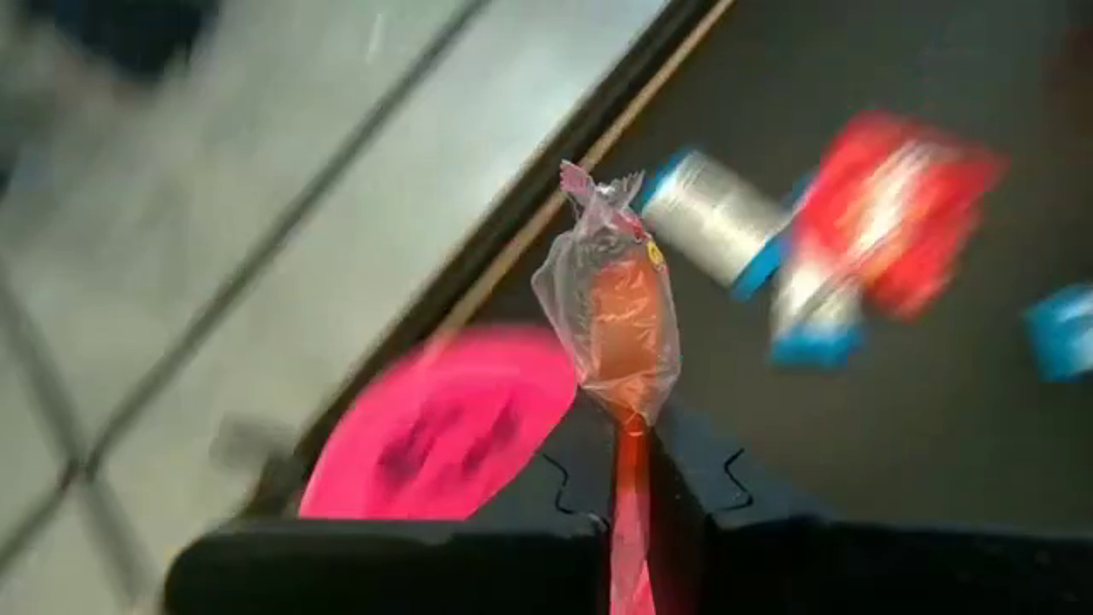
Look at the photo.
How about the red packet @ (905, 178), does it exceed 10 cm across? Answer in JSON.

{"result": false}

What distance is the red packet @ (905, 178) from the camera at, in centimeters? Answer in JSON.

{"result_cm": 28.3}

